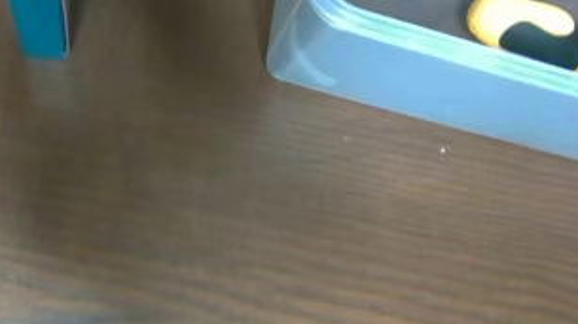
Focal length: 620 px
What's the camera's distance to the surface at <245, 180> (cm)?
30.8 cm.

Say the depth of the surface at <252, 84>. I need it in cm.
31.9 cm.

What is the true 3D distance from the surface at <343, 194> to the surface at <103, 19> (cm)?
14.9 cm.

